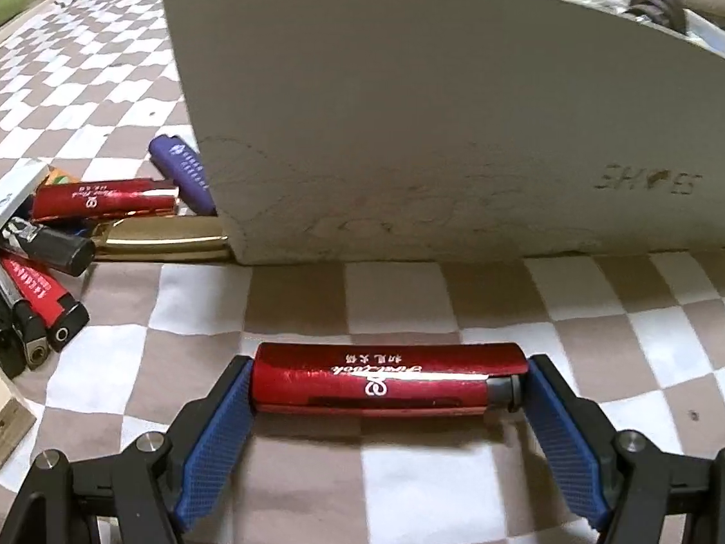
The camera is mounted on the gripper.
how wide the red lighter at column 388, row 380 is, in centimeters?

2.0

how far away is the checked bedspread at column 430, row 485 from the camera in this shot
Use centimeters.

10.1

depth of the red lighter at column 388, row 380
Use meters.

0.104

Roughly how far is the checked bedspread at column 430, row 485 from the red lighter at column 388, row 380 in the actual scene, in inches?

1.4

